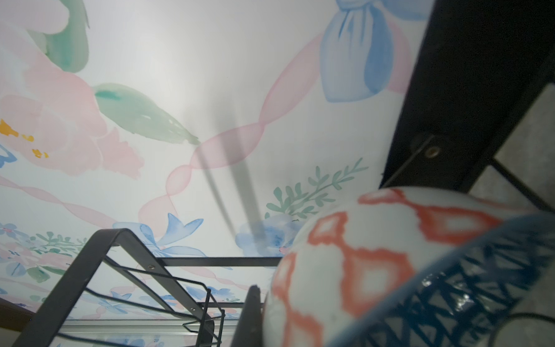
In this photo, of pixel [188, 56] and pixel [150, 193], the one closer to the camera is pixel [188, 56].
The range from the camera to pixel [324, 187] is 24.0 cm.
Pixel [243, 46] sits 14.9 cm from the camera.
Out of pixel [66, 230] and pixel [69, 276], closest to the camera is pixel [69, 276].
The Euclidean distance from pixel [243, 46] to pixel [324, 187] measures 15.5 cm.
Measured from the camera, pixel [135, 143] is 20.6 cm away.
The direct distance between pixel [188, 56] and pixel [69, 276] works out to 15.0 cm.
